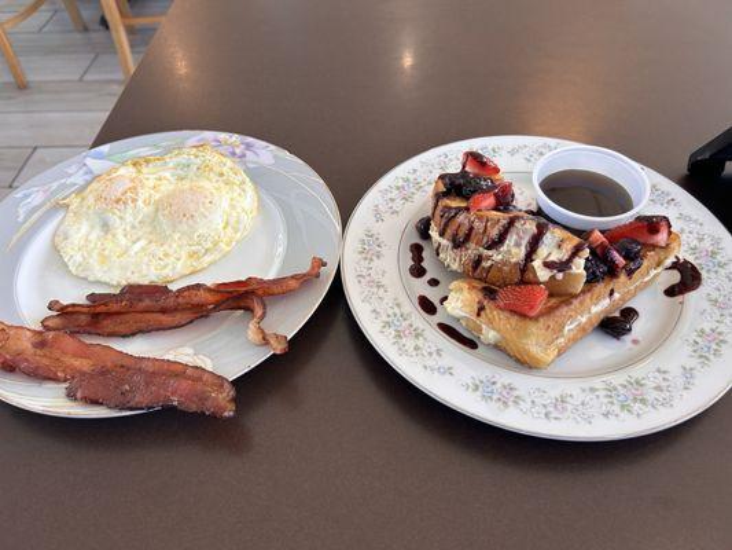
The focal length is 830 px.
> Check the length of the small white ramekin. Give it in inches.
It comes to about 3.0 inches.
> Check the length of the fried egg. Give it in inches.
It comes to about 5.8 inches.
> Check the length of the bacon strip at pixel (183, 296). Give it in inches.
It comes to about 6.5 inches.
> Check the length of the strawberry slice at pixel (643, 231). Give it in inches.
It comes to about 1.6 inches.
